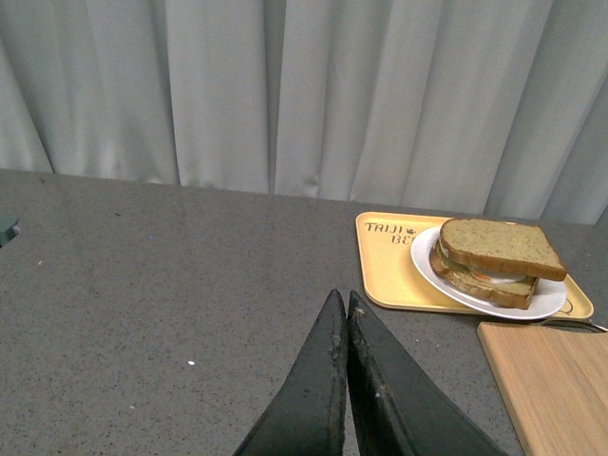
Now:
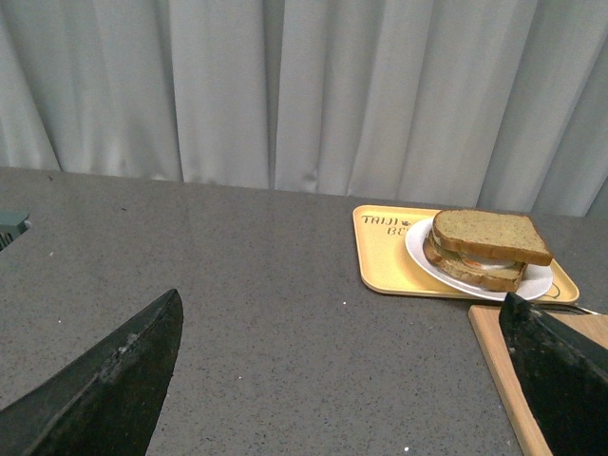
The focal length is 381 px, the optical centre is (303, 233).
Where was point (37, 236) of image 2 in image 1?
[26, 243]
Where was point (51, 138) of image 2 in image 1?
[43, 139]
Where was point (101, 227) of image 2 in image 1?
[93, 234]
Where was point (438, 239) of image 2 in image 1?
[445, 251]
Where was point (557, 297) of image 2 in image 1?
[570, 313]
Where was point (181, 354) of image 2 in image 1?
[174, 375]
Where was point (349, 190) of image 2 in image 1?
[351, 195]
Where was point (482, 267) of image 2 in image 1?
[491, 281]
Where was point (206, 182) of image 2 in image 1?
[204, 186]
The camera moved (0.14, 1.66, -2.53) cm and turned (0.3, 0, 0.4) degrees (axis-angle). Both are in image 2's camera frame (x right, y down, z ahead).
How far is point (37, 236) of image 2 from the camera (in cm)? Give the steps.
Match in image 1: (26, 243)
Lens distortion: small
Corrected for the turn = (26, 243) rotated by (-0.3, 0, -0.4) degrees = (26, 247)
Parallax in x = 26 - 37 = -11 px
Pixels from centre = 26 - 303 = -277 px
Depth = (focal length × move right - pixels from centre × move ahead) / parallax = (381 × 0.14 - (-277) × (-2.53)) / (-11) = (53.34 - 700.81) / (-11) = -647.47 / (-11) = 58.9 cm
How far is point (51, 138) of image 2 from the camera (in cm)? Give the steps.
Match in image 1: (43, 139)
Lens distortion: small
Corrected for the turn = (43, 139) rotated by (-0.3, 0, -0.4) degrees = (43, 143)
Parallax in x = 43 - 51 = -8 px, too small to triangulate
Depth ≈ 73.9 cm
